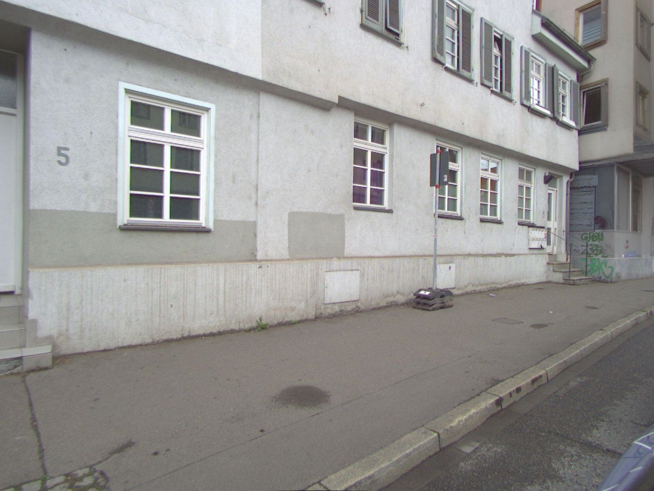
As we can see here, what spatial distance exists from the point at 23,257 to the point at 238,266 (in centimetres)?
248

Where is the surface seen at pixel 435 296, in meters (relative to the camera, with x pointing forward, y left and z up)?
(7.67, -2.04, -0.92)

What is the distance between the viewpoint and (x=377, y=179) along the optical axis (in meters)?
8.19

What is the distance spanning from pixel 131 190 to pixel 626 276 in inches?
588

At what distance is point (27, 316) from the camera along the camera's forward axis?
4.21 metres

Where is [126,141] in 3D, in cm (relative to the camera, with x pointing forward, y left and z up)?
(491, 245, 122)

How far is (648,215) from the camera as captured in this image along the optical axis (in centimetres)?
1426

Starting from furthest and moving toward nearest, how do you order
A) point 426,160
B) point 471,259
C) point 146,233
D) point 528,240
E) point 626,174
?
point 626,174 → point 528,240 → point 471,259 → point 426,160 → point 146,233

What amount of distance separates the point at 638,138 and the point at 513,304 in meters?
9.89

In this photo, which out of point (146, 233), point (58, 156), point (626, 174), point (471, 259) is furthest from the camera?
point (626, 174)

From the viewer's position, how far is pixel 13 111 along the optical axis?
15.9ft

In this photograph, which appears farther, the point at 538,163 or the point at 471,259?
the point at 538,163

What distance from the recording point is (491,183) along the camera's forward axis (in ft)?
35.1

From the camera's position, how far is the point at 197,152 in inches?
217

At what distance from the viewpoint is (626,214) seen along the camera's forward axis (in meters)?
13.5

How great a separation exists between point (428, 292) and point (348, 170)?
266 centimetres

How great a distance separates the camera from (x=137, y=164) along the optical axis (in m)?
5.01

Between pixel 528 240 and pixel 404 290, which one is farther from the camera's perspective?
pixel 528 240

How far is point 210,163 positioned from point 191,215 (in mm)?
734

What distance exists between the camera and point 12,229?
488 centimetres

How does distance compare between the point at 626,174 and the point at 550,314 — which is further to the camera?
the point at 626,174

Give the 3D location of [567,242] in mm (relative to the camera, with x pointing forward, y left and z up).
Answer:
(13704, -8055, 88)

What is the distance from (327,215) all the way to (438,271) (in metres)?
3.30
